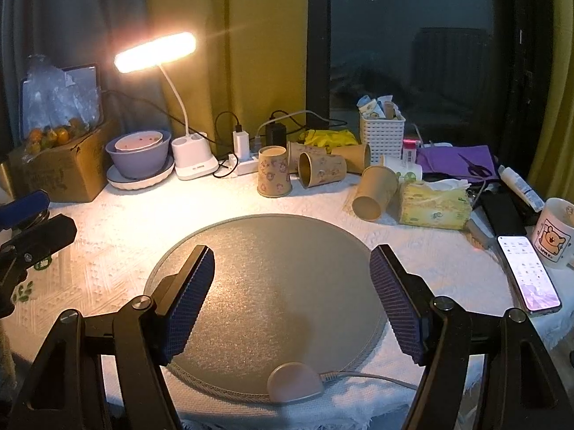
Kindly provide the distance between the lit desk lamp at 156,51 and the tissue pack at 435,206. In meters, please.
The real-world distance between the lit desk lamp and the tissue pack is approximately 0.543 metres.

What's the tan paper cup at 374,193's width (meters)?
Side to side, the width of the tan paper cup at 374,193 is about 0.062 metres.

Tell me the distance from the camera to the printed cup at 274,172. In meters, please.
The distance between the camera and the printed cup at 274,172 comes out to 0.507 metres.

Next: the white tablecloth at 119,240 or the small pale puck, which is closer to the camera?
Comparing the white tablecloth with the small pale puck, the nearer to the camera is the small pale puck.

